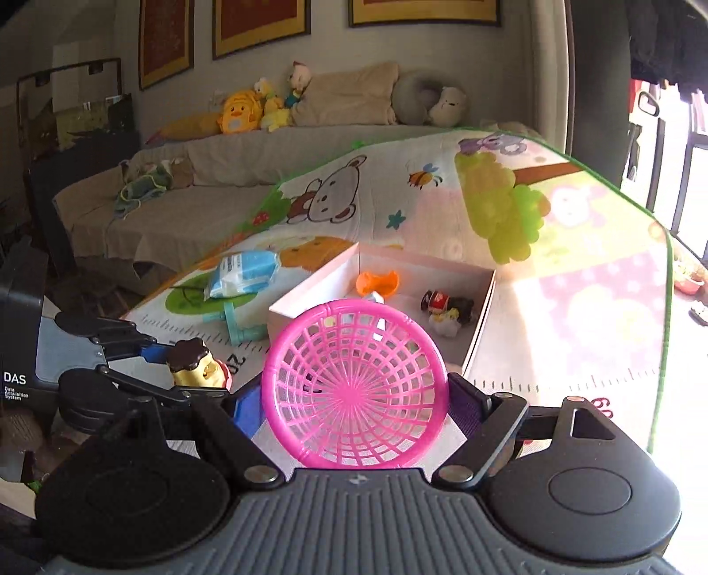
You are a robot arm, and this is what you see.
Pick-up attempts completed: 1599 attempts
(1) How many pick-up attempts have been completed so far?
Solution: 1599 attempts
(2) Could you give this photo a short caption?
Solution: Gripper holding a pink plastic basket
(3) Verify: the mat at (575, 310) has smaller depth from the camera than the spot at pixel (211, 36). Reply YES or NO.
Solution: YES
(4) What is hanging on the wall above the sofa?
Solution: Framed pictures
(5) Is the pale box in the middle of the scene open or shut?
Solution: It is open at the top, with a few small items inside.
